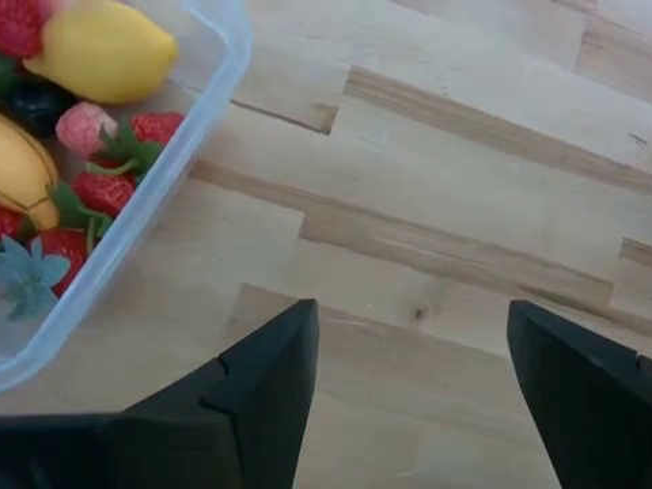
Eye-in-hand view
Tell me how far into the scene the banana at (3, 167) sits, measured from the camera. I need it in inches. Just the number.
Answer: 7.2
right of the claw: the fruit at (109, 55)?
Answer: nope
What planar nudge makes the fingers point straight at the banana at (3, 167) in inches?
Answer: 6.7 left, then 0.9 up
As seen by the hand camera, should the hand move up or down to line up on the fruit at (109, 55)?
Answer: up
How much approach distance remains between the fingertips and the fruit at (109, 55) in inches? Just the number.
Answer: 4.3
